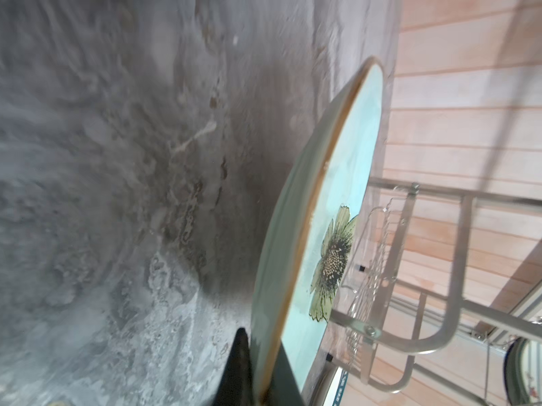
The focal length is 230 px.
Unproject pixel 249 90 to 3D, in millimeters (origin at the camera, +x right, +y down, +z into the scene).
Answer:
(-14, -62, 136)

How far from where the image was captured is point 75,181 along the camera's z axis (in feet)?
0.240

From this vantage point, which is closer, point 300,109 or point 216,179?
point 216,179

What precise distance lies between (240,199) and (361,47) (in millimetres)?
248

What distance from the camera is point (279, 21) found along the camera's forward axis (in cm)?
14.7

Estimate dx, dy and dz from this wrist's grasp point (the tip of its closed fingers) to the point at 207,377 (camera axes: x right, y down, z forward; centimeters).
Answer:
(-3.9, 6.4, 6.5)

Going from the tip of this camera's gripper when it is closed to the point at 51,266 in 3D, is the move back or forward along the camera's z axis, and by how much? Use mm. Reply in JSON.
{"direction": "back", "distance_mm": 21}

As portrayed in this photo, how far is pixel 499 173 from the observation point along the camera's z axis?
1.669 feet

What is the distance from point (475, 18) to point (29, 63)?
56.2 centimetres

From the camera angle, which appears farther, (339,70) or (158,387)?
(339,70)

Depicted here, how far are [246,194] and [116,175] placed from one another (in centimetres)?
8.1

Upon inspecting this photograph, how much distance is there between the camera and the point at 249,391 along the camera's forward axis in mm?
64

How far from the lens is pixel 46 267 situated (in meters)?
0.071

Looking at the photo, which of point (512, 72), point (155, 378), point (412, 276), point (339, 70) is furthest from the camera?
point (412, 276)

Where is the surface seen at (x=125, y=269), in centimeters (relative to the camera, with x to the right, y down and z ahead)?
(-6.3, 2.7, 9.3)

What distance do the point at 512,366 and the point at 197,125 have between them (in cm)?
57.8

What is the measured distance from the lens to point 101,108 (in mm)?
76

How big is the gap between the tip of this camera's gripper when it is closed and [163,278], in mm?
54

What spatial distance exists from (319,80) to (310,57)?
0.025 metres

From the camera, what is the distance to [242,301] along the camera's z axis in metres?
0.174

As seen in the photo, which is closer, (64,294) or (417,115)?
(64,294)

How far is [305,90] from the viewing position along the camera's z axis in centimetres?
19.2

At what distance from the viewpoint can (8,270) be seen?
63 millimetres

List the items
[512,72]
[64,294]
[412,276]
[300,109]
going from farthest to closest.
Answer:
[412,276] → [512,72] → [300,109] → [64,294]

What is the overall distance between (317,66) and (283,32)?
56 millimetres

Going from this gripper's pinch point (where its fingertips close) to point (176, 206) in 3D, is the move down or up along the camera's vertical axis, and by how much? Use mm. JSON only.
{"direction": "up", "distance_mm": 52}

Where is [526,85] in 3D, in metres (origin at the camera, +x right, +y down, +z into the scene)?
(0.421, -0.181, 0.411)
